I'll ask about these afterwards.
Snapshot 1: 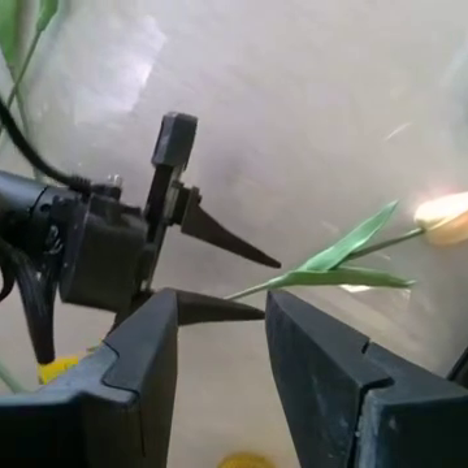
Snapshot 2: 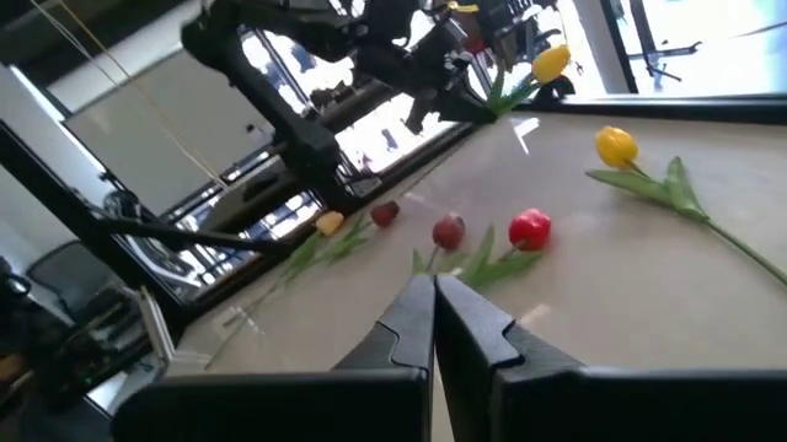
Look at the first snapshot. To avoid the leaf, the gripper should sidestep left.
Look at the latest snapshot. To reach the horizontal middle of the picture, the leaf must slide left.
